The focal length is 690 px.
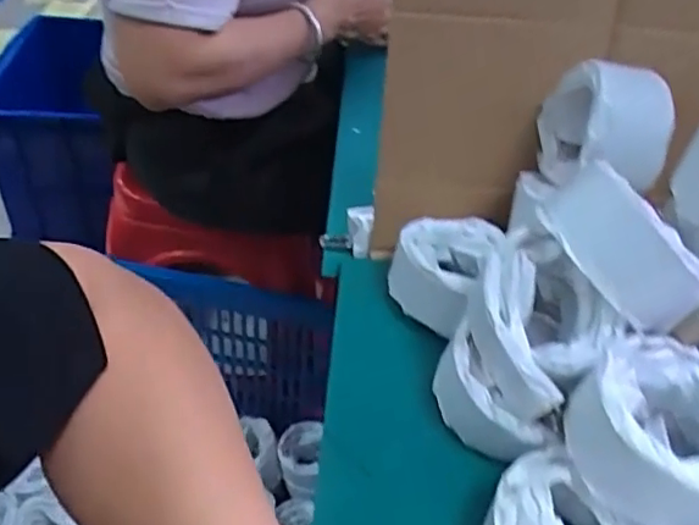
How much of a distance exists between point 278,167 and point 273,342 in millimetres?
270

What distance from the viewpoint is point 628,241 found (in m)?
0.389

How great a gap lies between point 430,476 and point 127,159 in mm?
760

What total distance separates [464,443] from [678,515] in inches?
5.27

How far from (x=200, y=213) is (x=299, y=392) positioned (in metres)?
0.324

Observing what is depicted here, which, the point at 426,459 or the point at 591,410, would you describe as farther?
the point at 426,459

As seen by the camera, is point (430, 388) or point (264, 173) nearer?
point (430, 388)

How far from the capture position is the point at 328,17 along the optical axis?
2.613 ft

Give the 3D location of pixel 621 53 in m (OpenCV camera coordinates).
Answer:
(0.206, -0.158, 0.505)

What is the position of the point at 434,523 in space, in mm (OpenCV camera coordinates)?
(51, 154, 423)

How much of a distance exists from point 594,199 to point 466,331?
4.66 inches

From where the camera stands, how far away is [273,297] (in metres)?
1.045

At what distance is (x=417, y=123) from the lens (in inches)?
21.37

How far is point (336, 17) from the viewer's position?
2.626 feet

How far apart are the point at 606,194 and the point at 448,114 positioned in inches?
6.64

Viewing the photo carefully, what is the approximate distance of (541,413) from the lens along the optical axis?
0.399 m

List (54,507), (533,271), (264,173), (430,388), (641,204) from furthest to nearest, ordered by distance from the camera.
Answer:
(54,507), (264,173), (430,388), (533,271), (641,204)

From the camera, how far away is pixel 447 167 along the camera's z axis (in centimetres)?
55.6

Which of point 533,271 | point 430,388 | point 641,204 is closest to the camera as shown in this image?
point 641,204

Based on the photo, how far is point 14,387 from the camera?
0.241 metres

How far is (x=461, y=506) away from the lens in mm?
427

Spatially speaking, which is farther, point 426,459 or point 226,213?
point 226,213

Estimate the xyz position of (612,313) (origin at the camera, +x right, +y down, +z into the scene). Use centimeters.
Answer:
(16.0, 3.1, 41.7)
